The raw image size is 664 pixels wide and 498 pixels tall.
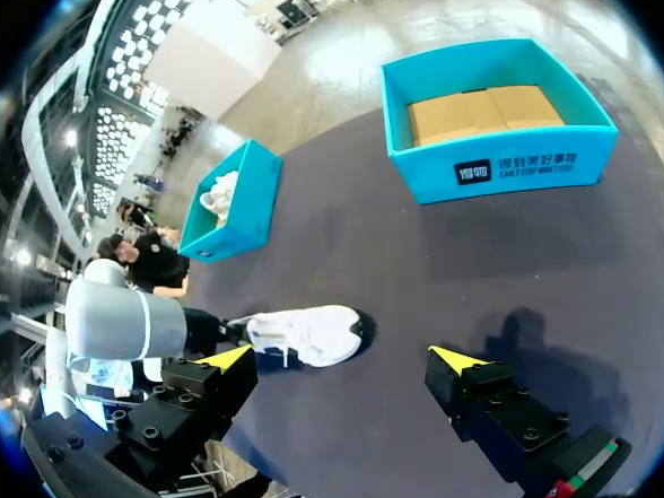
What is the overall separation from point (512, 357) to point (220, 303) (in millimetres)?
771

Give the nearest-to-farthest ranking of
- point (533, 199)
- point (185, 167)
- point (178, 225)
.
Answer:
1. point (533, 199)
2. point (178, 225)
3. point (185, 167)

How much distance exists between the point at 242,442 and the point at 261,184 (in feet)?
2.458

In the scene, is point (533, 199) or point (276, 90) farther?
point (276, 90)

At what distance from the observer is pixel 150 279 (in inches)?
54.09

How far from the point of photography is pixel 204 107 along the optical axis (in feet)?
15.537

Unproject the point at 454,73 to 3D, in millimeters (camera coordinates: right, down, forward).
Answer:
(263, -397, 369)

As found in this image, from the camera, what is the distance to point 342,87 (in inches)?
88.45

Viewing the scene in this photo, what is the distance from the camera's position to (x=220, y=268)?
76.2 centimetres

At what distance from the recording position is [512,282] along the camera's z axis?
0.274 metres

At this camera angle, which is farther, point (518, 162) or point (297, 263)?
point (297, 263)

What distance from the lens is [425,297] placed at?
0.351 m

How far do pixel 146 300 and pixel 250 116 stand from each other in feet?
14.013

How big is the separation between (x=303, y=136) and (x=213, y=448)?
3536 millimetres

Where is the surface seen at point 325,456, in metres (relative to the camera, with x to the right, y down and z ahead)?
(-0.018, 0.411, 0.338)

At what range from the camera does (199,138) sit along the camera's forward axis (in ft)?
18.158

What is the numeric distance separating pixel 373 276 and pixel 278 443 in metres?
0.453

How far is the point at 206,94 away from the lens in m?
4.385

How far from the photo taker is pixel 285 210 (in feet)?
2.074

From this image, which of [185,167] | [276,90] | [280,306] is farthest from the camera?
[185,167]

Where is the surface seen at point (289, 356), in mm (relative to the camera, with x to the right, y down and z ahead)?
(-93, 229, 469)

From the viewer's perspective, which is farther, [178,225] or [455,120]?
[178,225]

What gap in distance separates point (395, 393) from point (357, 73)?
9.733 feet
